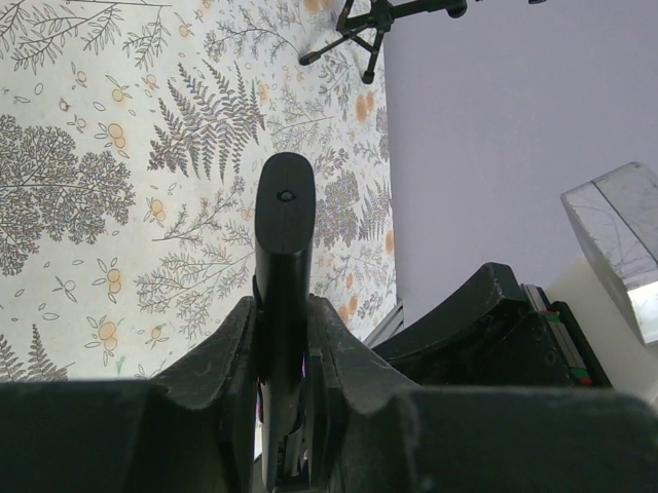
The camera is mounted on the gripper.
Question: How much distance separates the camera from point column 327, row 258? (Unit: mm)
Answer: 569mm

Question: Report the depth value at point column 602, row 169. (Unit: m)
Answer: 0.662m

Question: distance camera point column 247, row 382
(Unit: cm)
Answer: 8.2cm

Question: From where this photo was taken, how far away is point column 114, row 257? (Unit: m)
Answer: 0.284m

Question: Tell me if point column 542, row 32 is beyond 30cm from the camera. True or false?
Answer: true

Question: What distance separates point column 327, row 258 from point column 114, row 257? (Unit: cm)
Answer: 31.8cm

